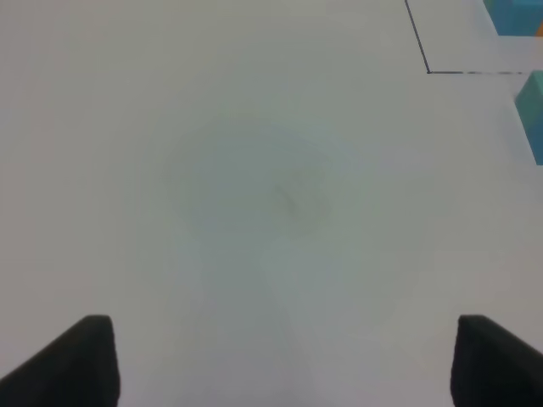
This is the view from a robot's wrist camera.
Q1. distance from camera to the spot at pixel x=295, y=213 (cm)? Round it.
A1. 41 cm

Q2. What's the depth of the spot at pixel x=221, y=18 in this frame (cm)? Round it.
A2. 55 cm

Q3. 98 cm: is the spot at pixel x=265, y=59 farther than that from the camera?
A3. no

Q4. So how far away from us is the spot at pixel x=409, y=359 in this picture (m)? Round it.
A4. 0.35 m

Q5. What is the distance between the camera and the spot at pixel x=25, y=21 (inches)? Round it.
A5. 21 in

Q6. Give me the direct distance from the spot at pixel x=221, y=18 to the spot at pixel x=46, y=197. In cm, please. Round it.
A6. 27 cm

